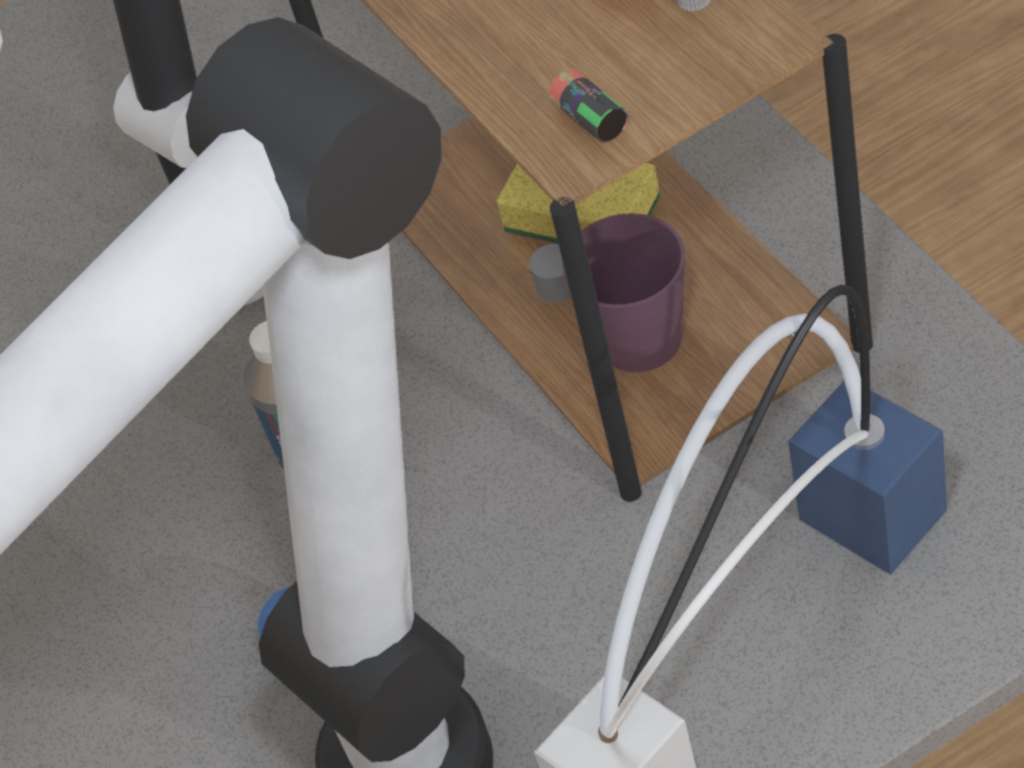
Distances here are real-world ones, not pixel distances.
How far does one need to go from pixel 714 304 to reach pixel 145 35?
47.7cm

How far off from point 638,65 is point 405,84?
0.521m

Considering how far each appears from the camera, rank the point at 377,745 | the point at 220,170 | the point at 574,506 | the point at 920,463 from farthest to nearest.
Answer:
the point at 574,506
the point at 920,463
the point at 377,745
the point at 220,170

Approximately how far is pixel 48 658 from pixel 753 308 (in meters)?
0.593

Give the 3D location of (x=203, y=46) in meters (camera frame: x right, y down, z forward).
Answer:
(-0.278, -0.304, 2.080)

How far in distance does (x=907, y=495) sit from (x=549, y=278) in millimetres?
363

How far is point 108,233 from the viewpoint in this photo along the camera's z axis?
1958mm

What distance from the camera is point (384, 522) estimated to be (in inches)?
53.32

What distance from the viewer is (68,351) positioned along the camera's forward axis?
112.1 centimetres

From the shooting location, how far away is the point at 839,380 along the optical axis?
1.728 metres

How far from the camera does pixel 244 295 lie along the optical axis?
1162 millimetres

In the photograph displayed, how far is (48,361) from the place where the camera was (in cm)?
111.9

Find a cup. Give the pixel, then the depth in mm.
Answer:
(633, 275), 1771 mm

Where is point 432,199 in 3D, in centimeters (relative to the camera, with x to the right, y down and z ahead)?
(-6.6, -15.2, 190.7)

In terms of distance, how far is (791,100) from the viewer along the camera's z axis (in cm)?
313.3

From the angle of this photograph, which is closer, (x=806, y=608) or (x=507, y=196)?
(x=806, y=608)

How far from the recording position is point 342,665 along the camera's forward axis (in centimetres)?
143.1

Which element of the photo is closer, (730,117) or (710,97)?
(710,97)
